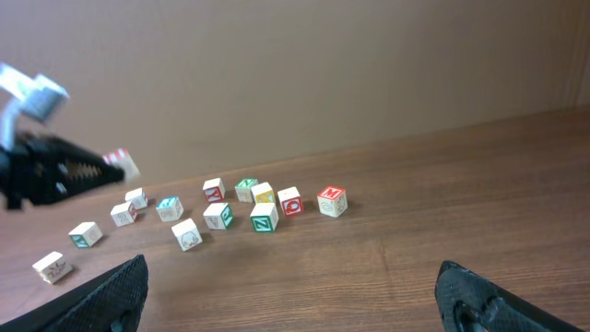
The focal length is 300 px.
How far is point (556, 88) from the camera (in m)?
0.570
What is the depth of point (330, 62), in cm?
55.9
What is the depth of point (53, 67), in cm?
57.2
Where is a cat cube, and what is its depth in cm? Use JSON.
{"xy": [185, 231], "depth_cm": 42.6}
